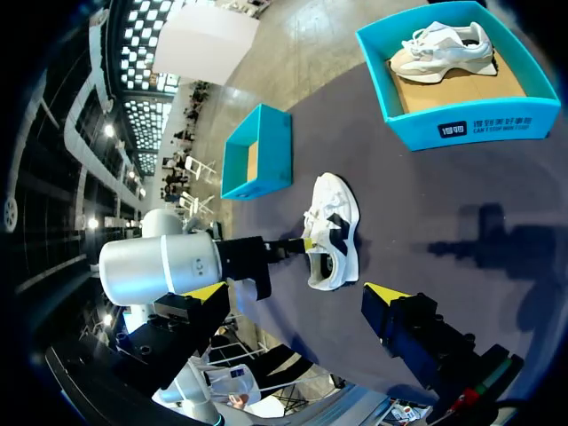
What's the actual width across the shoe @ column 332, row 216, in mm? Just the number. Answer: 122
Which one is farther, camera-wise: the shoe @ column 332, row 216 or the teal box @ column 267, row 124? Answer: teal box
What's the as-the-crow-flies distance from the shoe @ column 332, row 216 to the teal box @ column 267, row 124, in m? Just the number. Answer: 0.405
